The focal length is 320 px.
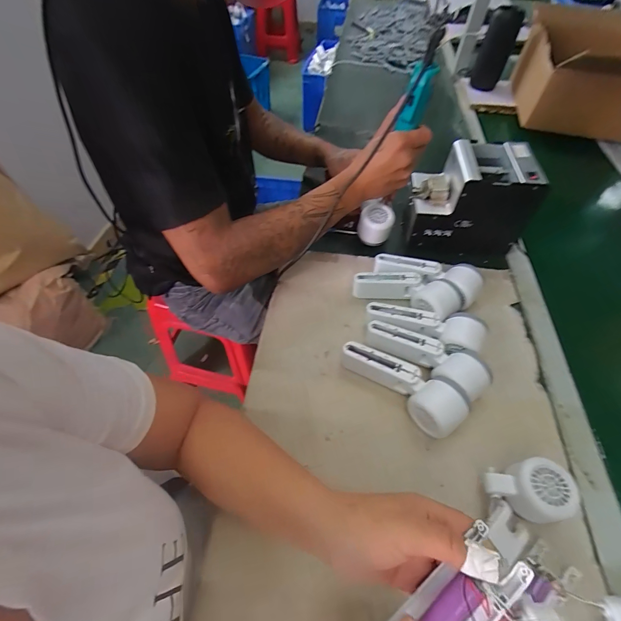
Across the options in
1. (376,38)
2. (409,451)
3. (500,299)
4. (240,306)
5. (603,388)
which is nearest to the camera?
(409,451)

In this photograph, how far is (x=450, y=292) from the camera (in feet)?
1.585

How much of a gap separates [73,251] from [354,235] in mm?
1106

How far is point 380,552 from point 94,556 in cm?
17.9

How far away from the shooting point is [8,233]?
102.8cm

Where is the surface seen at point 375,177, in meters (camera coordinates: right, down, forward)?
(0.097, -0.200, 0.489)

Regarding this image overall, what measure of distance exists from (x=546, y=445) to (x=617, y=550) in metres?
0.109

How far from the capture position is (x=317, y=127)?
86.9 cm

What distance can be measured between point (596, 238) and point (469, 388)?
3.923 ft

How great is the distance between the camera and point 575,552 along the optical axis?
337 mm

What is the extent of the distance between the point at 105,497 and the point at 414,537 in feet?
0.681

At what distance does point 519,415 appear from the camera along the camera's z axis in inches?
16.22

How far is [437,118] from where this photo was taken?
986 millimetres

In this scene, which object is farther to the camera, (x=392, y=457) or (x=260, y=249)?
(x=260, y=249)

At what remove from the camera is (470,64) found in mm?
1001

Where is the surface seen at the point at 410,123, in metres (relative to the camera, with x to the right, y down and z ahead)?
(0.143, -0.266, 0.461)

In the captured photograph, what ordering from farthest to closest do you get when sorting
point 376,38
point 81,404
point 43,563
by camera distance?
1. point 376,38
2. point 81,404
3. point 43,563

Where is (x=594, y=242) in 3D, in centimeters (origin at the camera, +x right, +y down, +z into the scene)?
(103.8, -25.0, 118.4)

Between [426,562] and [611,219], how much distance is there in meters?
1.417

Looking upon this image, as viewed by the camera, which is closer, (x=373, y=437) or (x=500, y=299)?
(x=373, y=437)

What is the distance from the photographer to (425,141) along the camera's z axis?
1.524 ft

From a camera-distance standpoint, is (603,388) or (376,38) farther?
(376,38)

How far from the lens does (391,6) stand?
57.70 inches
